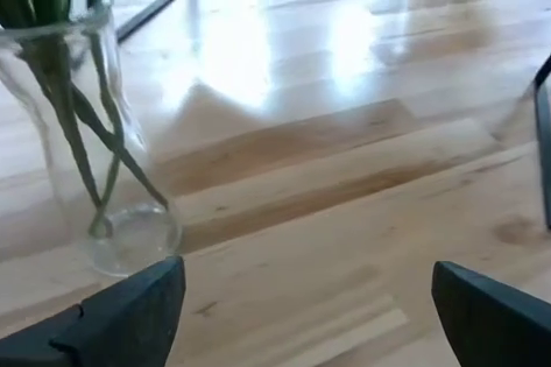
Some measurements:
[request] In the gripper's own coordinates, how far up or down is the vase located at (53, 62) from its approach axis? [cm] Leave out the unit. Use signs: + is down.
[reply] -6.0
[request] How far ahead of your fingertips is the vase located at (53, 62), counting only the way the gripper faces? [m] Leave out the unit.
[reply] 0.037
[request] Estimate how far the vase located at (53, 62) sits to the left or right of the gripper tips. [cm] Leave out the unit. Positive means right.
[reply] -8.5
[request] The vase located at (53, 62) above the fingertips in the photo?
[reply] yes
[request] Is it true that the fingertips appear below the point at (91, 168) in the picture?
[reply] yes
